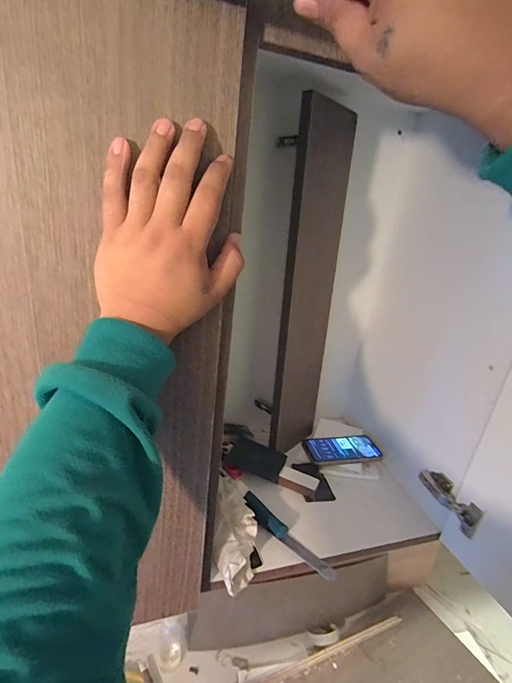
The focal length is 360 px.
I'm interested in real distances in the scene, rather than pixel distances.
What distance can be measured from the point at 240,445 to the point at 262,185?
1.718 feet

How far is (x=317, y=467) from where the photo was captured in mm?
748

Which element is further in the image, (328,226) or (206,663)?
(206,663)

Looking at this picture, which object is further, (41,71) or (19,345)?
(19,345)

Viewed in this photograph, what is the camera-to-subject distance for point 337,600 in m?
1.078

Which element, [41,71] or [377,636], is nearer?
[41,71]

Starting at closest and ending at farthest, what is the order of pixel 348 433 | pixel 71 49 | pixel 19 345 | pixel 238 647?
pixel 71 49, pixel 19 345, pixel 348 433, pixel 238 647

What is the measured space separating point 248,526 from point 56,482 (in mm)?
431

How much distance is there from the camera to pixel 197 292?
0.919 feet

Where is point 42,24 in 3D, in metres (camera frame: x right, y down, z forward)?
(-0.139, -0.206, 0.232)

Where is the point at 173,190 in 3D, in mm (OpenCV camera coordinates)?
(-59, -108, 256)

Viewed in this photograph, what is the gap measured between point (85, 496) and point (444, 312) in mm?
575

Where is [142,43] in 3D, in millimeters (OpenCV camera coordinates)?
(-80, -208, 250)

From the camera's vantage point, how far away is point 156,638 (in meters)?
0.932

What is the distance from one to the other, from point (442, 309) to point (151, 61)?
1.729ft

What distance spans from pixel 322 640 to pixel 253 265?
1039 millimetres

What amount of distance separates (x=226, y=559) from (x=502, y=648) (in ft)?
3.623

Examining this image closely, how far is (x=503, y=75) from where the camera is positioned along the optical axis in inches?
7.01

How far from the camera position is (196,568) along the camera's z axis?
18.43 inches

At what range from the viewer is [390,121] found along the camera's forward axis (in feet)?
2.336

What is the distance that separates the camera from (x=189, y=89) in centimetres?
26.9

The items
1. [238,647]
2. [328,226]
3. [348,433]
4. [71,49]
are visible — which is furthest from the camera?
[238,647]

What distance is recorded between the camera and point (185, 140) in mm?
262
